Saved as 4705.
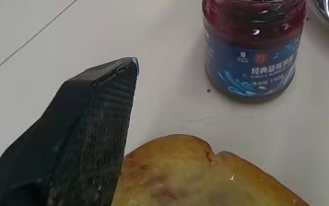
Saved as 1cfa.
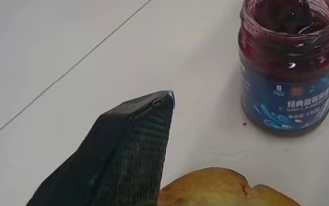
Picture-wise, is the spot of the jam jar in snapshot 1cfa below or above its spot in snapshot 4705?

below

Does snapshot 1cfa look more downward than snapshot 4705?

no

